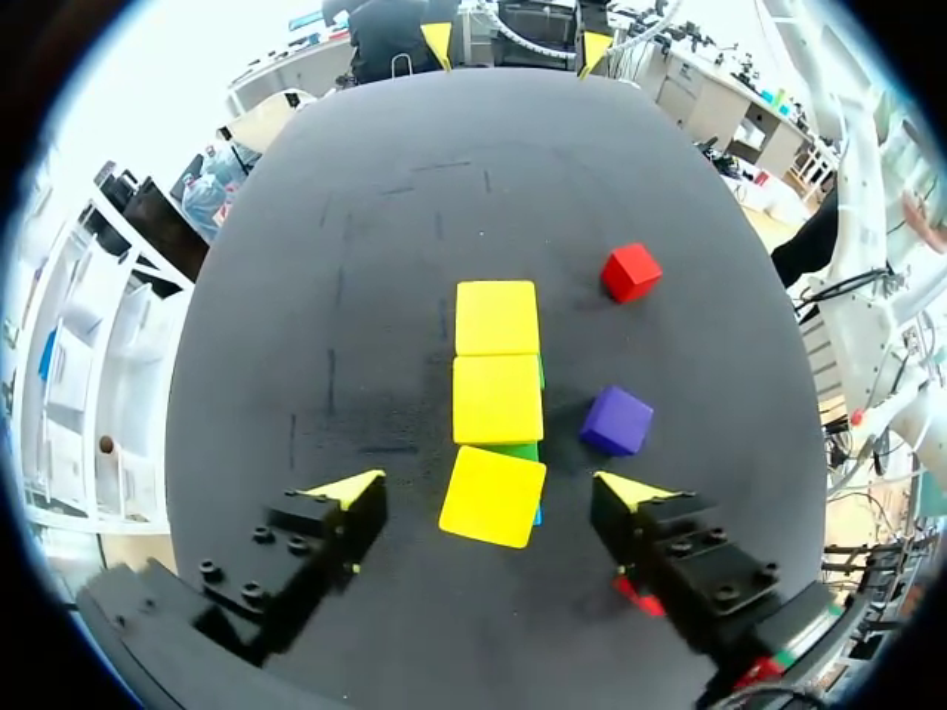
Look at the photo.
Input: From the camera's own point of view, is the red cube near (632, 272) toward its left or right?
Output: right
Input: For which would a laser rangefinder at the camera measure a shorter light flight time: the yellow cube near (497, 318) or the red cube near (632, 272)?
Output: the yellow cube
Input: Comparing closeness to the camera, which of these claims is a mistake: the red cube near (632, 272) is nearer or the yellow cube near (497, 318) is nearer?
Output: the red cube is nearer
